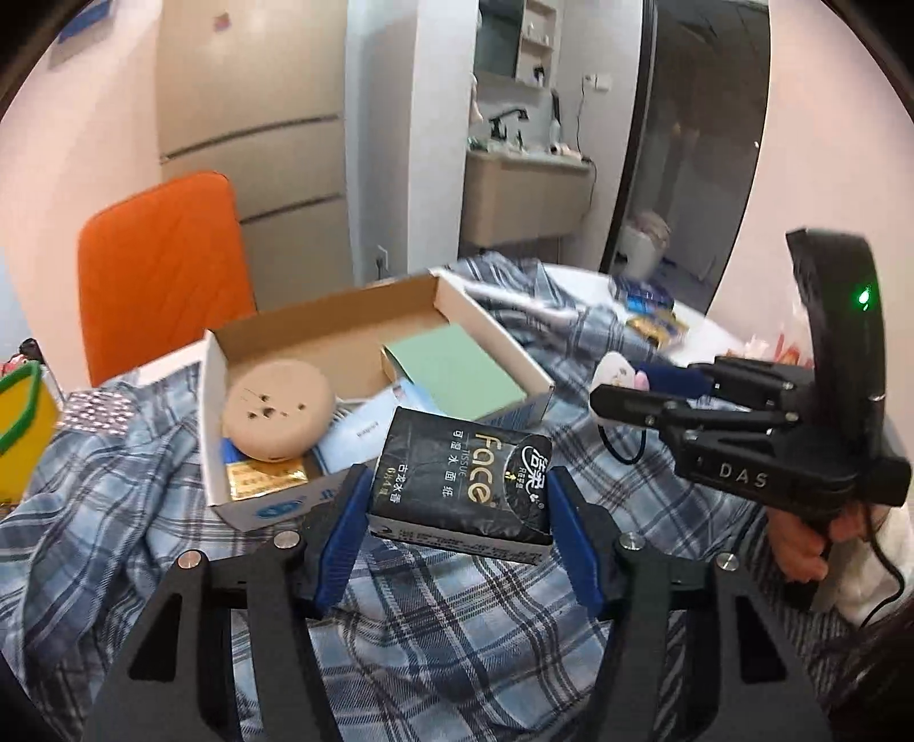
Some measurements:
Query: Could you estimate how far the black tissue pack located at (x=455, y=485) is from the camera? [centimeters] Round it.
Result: ~11 cm.
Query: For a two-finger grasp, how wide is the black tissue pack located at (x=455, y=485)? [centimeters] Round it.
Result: ~6 cm.
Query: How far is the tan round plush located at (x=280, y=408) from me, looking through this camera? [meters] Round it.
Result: ~0.21 m.
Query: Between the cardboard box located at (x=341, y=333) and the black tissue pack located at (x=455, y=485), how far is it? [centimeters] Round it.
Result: ~26 cm.
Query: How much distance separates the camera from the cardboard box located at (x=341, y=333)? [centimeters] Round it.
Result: ~33 cm.
